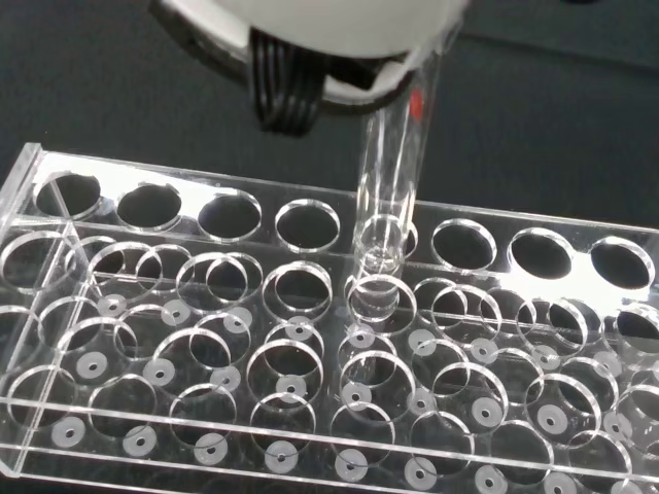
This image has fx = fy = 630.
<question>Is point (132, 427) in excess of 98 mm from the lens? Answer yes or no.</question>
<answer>yes</answer>
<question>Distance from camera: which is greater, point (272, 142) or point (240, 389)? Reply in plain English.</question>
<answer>It would be point (272, 142).</answer>
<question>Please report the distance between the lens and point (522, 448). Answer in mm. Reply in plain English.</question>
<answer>It's 221 mm away.</answer>
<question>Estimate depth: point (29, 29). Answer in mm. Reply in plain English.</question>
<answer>It's about 343 mm away.</answer>
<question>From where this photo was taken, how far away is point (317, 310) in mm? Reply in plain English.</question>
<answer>It's about 242 mm away.</answer>
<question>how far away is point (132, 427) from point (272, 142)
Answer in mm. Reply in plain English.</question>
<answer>Estimated: 151 mm.</answer>
